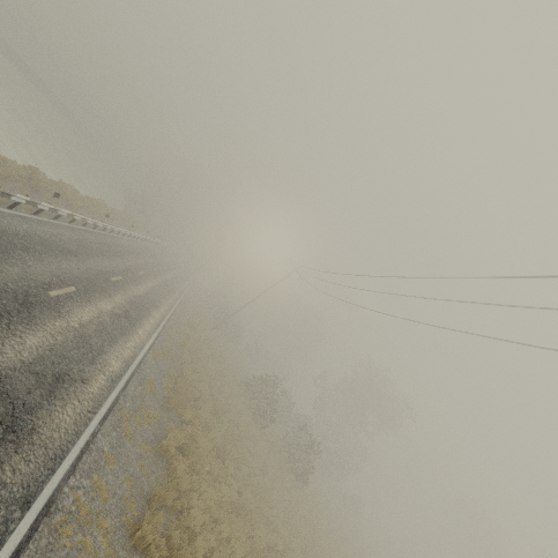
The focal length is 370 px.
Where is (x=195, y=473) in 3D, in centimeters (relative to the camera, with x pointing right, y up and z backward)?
(-284, -660, -1314)

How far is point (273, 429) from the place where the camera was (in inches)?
1267

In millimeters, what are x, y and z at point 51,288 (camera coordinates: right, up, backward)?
(-7348, -263, -12070)

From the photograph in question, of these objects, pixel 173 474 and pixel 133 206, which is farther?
pixel 133 206

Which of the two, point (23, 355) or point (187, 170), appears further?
point (187, 170)

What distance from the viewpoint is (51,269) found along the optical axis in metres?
13.1

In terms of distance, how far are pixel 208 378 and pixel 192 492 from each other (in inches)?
459

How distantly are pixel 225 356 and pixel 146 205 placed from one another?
33773 millimetres

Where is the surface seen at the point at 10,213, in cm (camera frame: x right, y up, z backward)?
(-979, 244, -1349)

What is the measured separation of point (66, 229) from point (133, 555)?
15.0 metres

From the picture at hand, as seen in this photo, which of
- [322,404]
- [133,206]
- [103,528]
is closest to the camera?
[103,528]

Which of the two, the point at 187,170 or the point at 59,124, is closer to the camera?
the point at 59,124

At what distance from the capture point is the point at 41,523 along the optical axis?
649cm

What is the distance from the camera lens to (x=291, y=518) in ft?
67.0

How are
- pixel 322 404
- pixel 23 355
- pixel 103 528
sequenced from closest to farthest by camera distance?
pixel 103 528
pixel 23 355
pixel 322 404

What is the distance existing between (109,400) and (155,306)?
44.8ft

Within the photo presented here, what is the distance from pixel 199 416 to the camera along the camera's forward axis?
56.3ft
